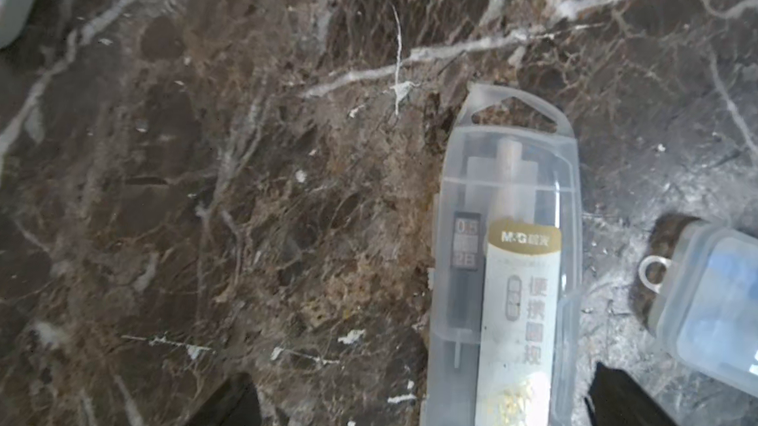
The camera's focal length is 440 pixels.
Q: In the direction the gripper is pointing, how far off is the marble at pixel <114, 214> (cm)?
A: 7.4
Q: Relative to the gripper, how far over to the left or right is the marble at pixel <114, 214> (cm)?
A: left: 11.6
